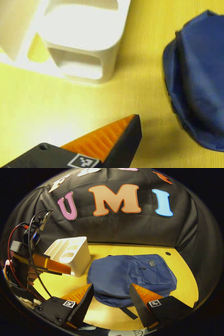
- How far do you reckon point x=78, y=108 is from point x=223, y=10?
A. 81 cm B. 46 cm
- B. 46 cm
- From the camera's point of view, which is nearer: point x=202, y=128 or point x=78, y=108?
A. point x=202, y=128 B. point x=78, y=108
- A. point x=202, y=128
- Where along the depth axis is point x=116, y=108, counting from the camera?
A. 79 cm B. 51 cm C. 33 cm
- C. 33 cm
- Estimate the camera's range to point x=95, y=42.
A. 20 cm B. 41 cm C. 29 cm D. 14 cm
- A. 20 cm
